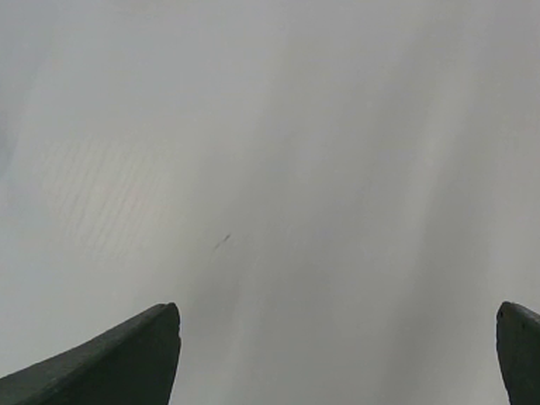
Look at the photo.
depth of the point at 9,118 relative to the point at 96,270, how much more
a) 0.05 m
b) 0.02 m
a)
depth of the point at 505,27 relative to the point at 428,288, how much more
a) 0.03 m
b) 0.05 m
b)
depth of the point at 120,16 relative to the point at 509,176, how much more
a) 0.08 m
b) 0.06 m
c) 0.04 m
a)
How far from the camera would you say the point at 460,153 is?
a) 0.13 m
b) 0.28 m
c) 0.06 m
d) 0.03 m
b)
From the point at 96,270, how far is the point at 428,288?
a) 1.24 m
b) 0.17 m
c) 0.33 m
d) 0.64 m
b)
